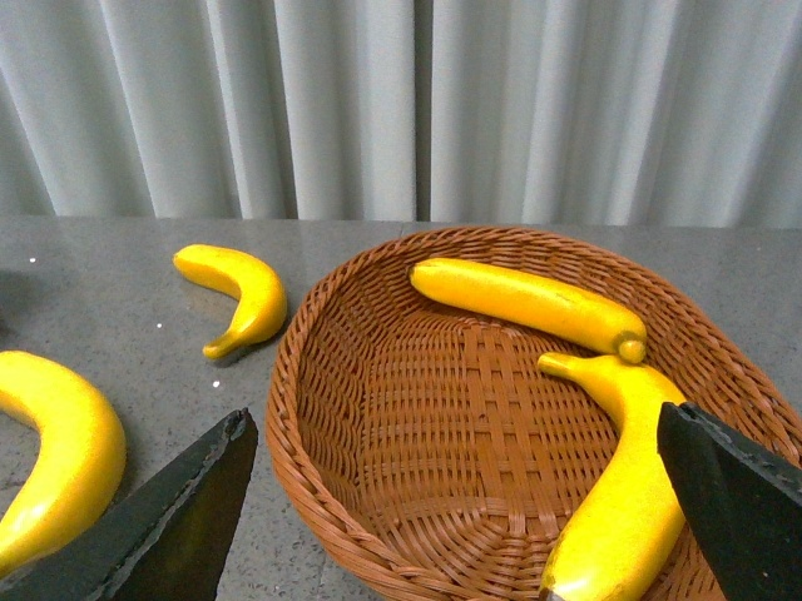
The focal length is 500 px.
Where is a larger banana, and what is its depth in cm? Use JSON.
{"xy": [549, 306], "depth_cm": 36.1}
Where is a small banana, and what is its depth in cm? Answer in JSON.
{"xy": [232, 272], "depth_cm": 44.5}
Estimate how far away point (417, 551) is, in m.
0.234
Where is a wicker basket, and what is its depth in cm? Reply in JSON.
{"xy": [435, 462], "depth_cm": 28.0}
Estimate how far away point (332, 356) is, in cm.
32.2
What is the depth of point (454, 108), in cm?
57.1
